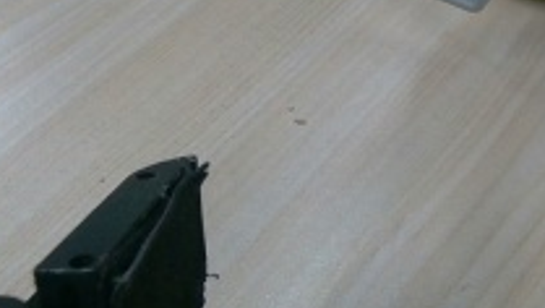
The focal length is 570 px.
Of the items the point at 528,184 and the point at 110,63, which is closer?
the point at 528,184

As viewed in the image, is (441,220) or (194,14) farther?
(194,14)

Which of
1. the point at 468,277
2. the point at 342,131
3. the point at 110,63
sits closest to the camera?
the point at 468,277

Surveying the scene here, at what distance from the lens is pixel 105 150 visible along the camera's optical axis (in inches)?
7.00

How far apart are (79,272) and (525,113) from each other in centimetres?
13.6

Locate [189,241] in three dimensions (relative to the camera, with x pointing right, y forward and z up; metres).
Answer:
(-0.013, 0.092, -0.014)

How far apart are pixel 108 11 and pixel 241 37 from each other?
0.173 ft

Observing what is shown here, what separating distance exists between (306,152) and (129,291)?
0.099 meters

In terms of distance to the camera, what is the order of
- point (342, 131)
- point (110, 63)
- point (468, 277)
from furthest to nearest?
point (110, 63) → point (342, 131) → point (468, 277)

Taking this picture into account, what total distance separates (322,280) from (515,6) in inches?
4.57

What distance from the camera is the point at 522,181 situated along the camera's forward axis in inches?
5.81

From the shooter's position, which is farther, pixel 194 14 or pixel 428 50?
pixel 194 14

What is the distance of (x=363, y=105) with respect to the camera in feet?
0.561

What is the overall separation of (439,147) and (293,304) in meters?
0.060

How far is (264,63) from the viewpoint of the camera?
18.7cm

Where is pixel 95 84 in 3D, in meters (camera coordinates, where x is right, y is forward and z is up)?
(-0.057, 0.194, 0.023)

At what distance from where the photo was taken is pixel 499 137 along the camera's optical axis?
157mm

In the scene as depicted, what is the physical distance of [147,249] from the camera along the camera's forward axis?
7.6 centimetres

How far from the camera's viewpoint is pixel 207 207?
6.30 inches

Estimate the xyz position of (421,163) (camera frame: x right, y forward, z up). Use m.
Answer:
(0.042, 0.157, -0.003)

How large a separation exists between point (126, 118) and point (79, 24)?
51mm

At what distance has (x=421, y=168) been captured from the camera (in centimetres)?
15.6

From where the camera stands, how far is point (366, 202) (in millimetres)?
153
